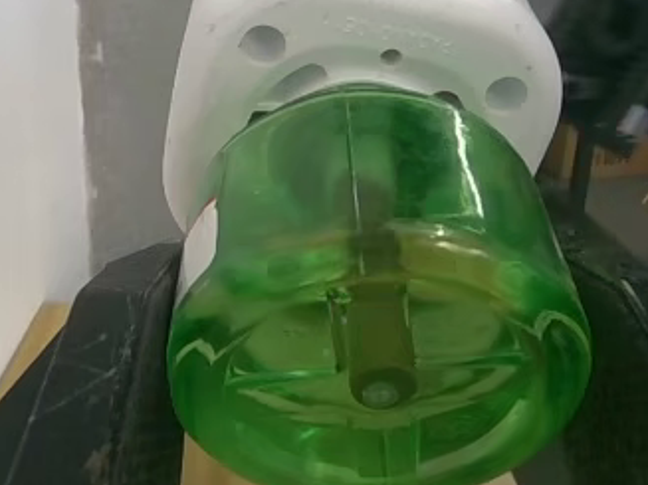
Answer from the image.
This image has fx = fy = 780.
How far is the point at (262, 333) away from the white heater at pixel (361, 22) (centimeters)? A rough figure will do. Leave out the unit.
Answer:
4
The white heater at pixel (361, 22) is how far from the camera (centimeters)? A rough figure will do. Leave out the unit.
Answer:
9
What distance is the point at (401, 430) from the camera at (centimeters)? A rough figure will do. Leave out the unit.
Answer:
8
Depth estimate for the green bottle at pixel (369, 297), please. Answer in centimeters. A rough figure will do. Leave out the unit.
Answer:
7
How far are the green bottle at pixel (369, 297) and the point at (284, 335) from each other (centimeters)? A rough figure will do. Leave out the unit.
Answer:
1
Check: the point at (395, 377) nearer than 5 centimetres to camera? Write 1 for yes and 0 for no.
Answer:
0
Let me know the depth of the point at (619, 462). Answer in centimeters. A rough figure will do. Leave out the unit.
Answer:
7
So how far away from us is the point at (50, 70) in this picture (centimeters)? A rough figure will do. Leave out the unit.
Answer:
54
